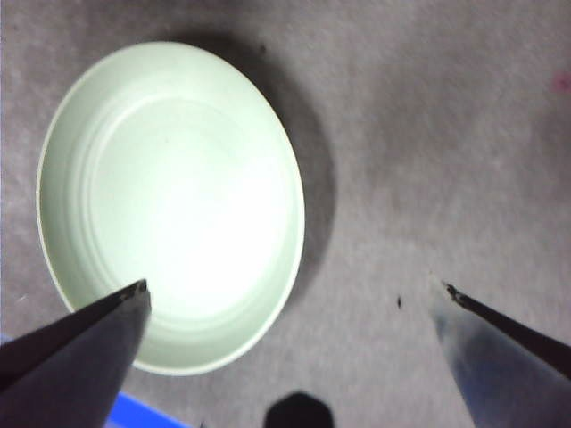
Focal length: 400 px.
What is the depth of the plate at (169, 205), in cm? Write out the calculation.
Actual size ~ 20.4 cm
Edges: (170, 43), (170, 375)
Apparent size = 375 - 43 = 332 px
Distance = focal length * actual size / apparent size = 400 * 20.4 / 332 = 24.6 cm
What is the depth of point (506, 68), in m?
0.199
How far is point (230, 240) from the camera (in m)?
0.259
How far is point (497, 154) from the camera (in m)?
0.204
